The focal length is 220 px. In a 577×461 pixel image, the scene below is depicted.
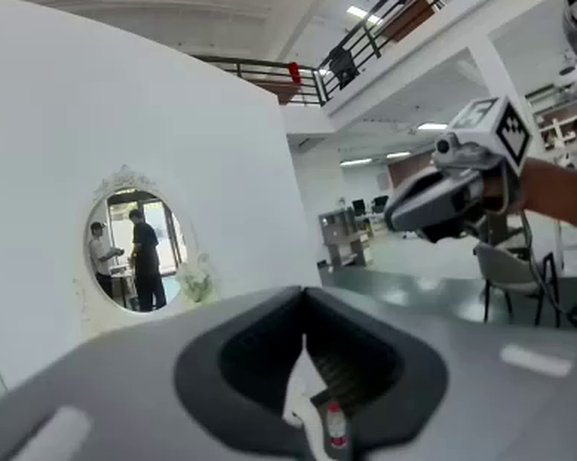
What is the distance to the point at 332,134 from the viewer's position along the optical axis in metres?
3.99

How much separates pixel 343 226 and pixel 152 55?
542.5 centimetres

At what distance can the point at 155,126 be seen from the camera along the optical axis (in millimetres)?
989

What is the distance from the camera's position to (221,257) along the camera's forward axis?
3.837 feet

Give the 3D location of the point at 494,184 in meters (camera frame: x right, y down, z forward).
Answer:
(0.209, -0.036, 0.174)

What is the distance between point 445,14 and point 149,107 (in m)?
3.08

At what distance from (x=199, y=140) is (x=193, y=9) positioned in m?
5.61

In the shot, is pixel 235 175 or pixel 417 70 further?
pixel 417 70

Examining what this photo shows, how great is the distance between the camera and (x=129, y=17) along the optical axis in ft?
10.23

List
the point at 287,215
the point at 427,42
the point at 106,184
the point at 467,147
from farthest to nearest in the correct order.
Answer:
the point at 427,42 → the point at 287,215 → the point at 106,184 → the point at 467,147

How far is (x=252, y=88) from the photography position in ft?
4.24

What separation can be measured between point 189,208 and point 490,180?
1.15 metres

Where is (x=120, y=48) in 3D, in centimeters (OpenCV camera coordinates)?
(-102.6, -101.3, 85.7)

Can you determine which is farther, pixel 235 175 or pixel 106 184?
pixel 235 175

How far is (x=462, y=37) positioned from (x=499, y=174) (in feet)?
9.51

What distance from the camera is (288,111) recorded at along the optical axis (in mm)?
3494

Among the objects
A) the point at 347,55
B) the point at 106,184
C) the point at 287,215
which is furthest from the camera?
the point at 347,55

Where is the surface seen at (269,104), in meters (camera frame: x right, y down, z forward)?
(-0.137, -0.847, 1.345)

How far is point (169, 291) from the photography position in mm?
1044

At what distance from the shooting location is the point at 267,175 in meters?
1.32

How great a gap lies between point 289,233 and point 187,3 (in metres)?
6.00

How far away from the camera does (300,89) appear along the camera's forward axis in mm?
3793

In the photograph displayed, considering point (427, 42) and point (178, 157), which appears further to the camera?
point (427, 42)
